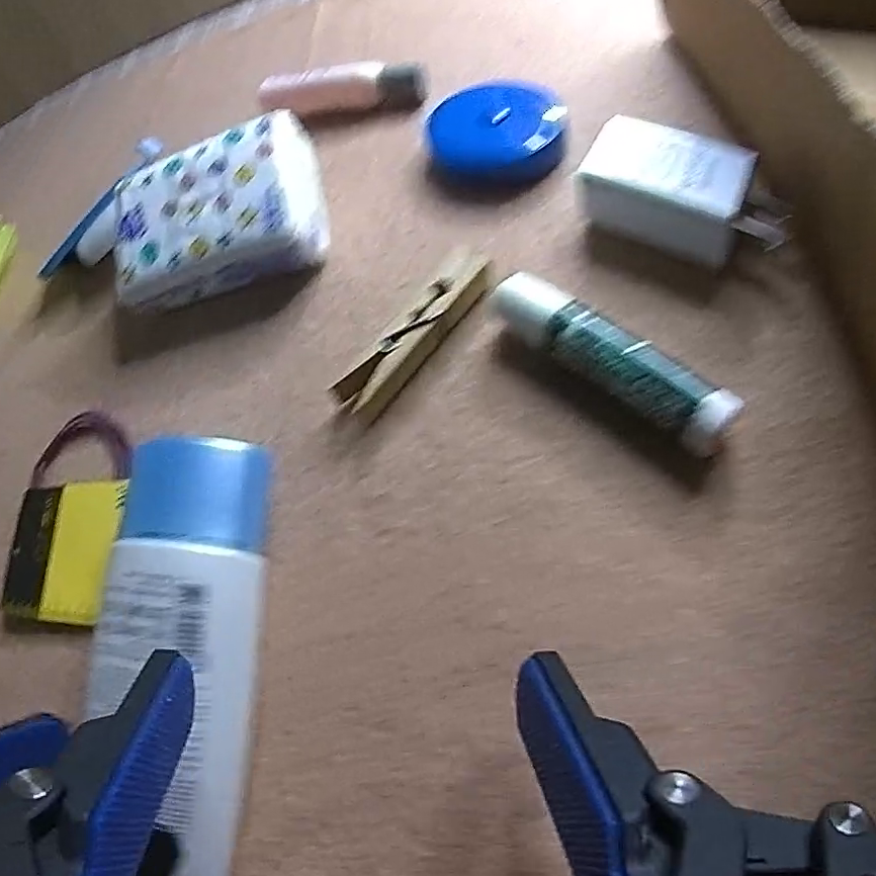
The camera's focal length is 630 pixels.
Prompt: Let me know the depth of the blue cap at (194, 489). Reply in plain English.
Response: In camera coordinates, the blue cap at (194, 489) has a depth of 0.166 m.

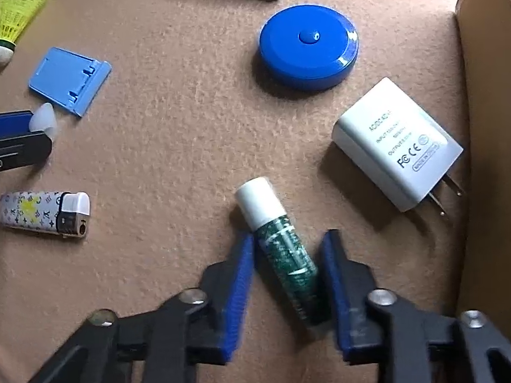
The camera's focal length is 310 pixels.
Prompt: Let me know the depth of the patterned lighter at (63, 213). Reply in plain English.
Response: In camera coordinates, the patterned lighter at (63, 213) has a depth of 0.124 m.

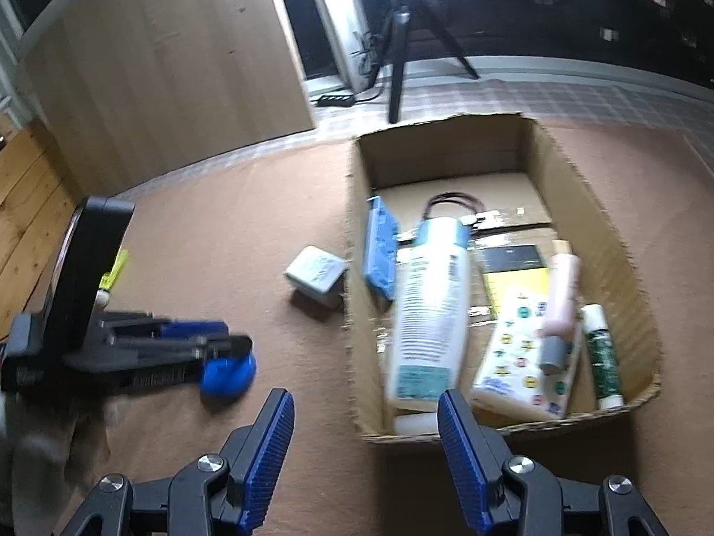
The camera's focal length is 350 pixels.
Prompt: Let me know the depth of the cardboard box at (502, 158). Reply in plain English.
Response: In camera coordinates, the cardboard box at (502, 158) has a depth of 0.295 m.

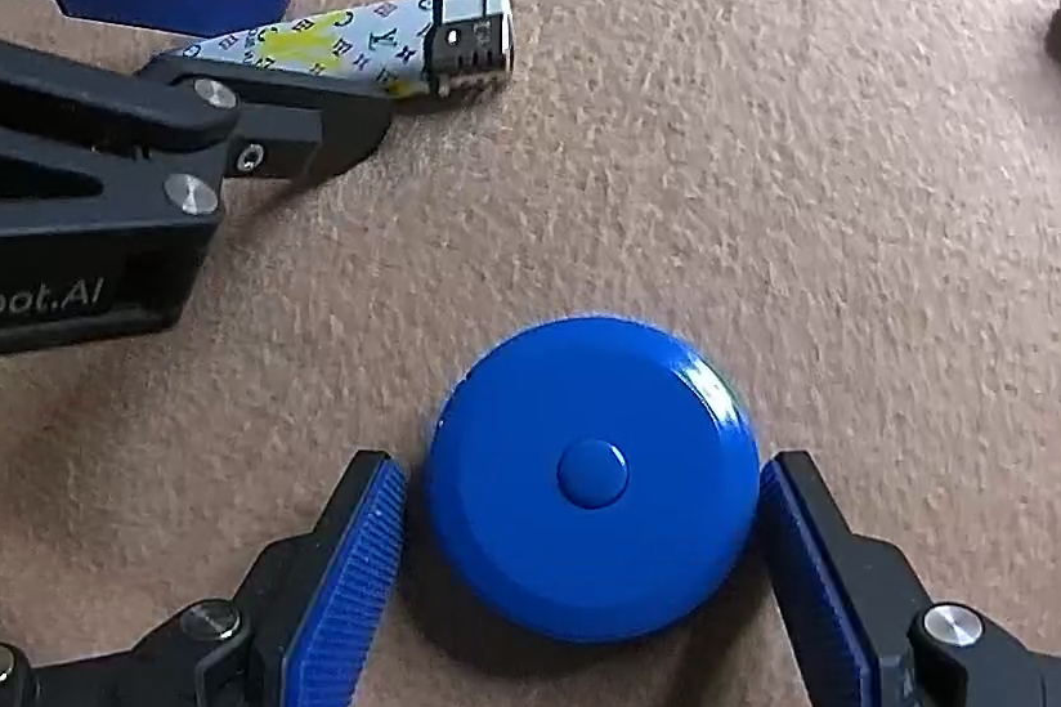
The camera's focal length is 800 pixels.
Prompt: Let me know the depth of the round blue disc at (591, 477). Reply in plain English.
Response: In camera coordinates, the round blue disc at (591, 477) has a depth of 0.110 m.

